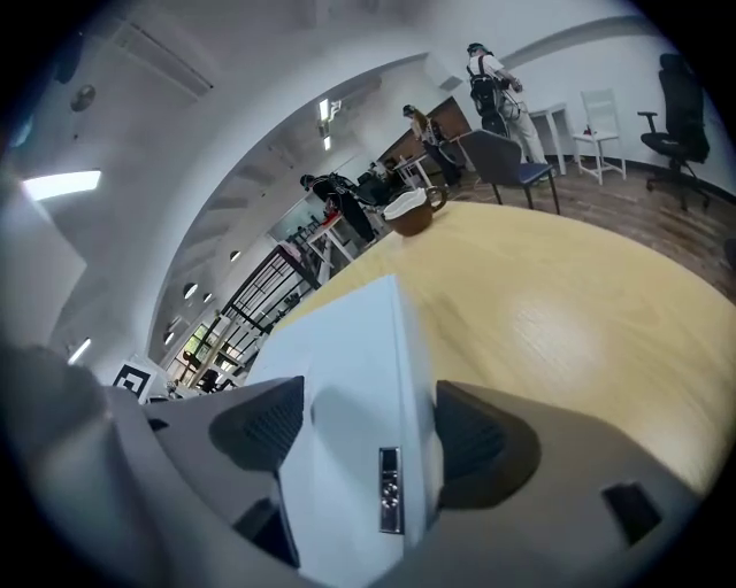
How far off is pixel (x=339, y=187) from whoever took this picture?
I'd estimate 244.7 centimetres.

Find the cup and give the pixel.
(x=408, y=213)

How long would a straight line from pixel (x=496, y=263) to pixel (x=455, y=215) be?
The distance is about 18.3 centimetres.

